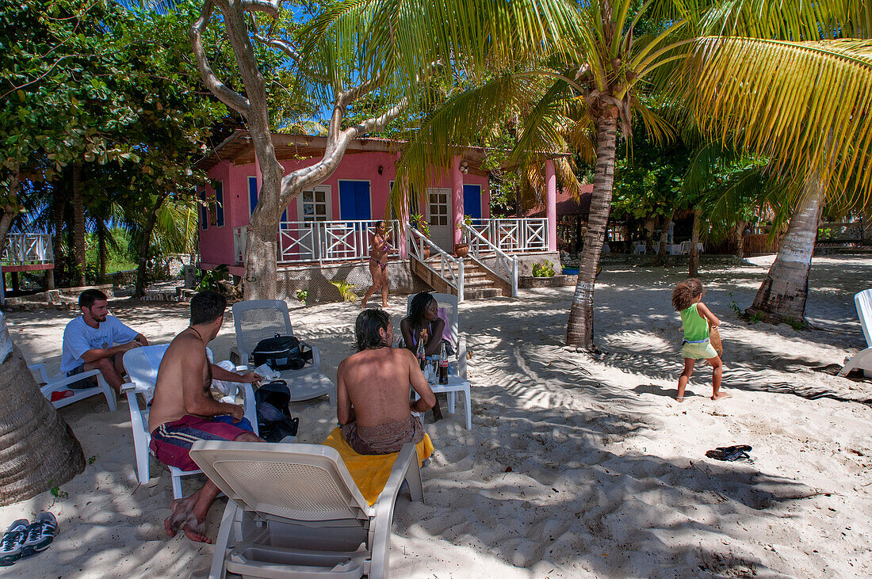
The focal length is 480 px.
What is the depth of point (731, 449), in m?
3.459
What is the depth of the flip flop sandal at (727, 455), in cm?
338.7
